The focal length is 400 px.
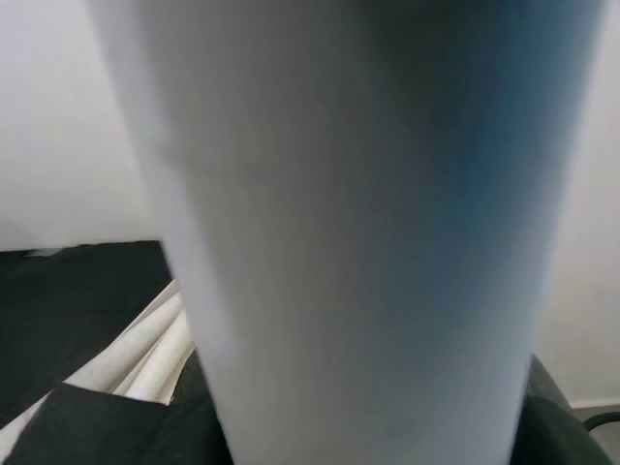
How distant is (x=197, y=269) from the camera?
0.214ft

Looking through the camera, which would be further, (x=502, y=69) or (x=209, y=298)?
(x=209, y=298)

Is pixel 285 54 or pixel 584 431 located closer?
pixel 285 54

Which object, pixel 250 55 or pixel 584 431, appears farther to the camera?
pixel 584 431

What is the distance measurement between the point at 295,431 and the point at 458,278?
36 millimetres

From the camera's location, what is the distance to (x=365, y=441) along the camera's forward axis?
0.207 ft

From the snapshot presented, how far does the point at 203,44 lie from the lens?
0.050 meters

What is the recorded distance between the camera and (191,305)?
72 mm

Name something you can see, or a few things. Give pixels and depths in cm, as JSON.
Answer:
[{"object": "leg", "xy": [357, 232], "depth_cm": 5.1}]

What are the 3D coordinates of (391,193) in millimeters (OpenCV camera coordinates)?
(10, -5, 50)

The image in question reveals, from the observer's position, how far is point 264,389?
64 millimetres

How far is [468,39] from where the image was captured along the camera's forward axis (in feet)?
0.147

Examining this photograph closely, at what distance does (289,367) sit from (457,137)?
0.041 metres

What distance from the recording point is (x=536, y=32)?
0.158 ft

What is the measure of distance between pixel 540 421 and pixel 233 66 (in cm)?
7.4

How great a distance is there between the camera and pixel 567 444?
0.204ft

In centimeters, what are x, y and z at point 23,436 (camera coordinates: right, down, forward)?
(-4.4, 3.2, 6.1)
